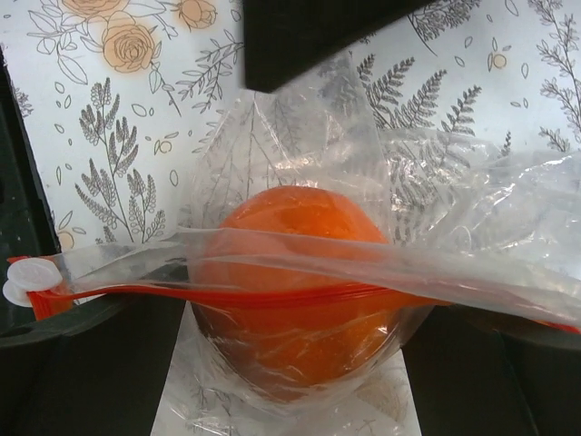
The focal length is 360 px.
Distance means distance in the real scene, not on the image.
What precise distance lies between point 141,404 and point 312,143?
131mm

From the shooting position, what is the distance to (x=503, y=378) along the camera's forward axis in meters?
0.069

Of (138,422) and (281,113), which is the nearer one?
(138,422)

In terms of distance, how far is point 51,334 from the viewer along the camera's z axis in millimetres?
71

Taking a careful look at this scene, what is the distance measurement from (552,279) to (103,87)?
0.786ft

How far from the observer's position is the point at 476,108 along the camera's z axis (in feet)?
0.600

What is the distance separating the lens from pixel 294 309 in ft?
0.353

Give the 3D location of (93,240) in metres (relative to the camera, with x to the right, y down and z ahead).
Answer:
(-0.095, 0.009, 0.171)

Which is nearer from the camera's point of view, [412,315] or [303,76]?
[412,315]

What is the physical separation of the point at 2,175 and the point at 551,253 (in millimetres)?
276

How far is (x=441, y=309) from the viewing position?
9.8 cm

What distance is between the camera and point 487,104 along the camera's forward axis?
18.3cm

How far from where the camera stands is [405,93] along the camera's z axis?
0.183 meters

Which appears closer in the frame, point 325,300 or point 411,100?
point 325,300

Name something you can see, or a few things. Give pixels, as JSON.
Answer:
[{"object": "clear zip-top bag", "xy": [454, 200]}]

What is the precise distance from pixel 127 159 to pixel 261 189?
68 mm

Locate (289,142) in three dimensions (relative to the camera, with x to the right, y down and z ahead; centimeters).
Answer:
(-0.1, -4.0, 17.8)

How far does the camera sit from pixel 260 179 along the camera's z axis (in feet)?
0.578
